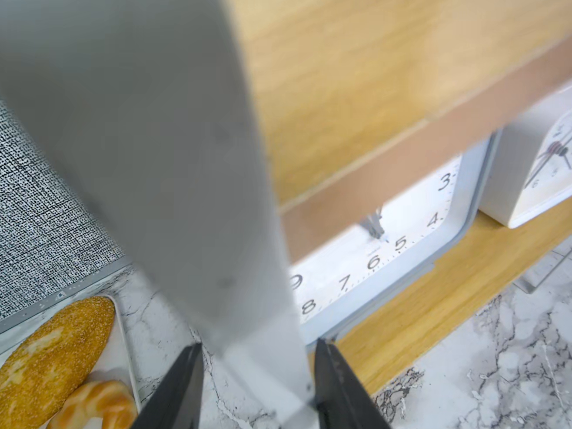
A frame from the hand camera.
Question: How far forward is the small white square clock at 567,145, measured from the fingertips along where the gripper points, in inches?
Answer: about 4.4 inches

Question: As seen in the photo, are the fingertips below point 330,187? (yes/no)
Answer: yes

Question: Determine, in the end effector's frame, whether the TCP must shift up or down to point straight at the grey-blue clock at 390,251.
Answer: down

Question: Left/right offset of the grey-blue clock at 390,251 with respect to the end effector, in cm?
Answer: right: 8.3 centimetres

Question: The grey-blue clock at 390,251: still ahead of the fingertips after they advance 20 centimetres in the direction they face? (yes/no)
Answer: no

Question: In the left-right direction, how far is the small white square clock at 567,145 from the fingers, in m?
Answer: right: 0.195 metres

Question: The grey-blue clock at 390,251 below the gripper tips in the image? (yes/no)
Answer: no

